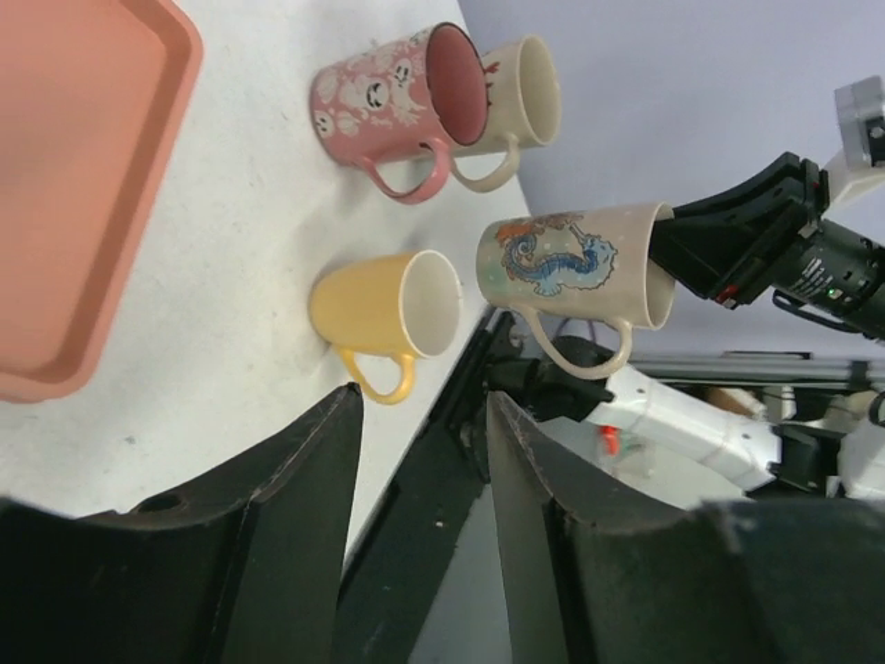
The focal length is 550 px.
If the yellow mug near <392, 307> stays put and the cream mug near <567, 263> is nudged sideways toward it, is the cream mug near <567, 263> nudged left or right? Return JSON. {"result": "left"}
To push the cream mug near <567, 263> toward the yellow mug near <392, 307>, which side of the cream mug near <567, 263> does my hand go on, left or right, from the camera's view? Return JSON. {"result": "right"}
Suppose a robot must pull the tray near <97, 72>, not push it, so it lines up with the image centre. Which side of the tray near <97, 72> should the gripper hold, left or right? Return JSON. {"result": "right"}
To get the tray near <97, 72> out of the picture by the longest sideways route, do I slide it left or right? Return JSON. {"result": "right"}
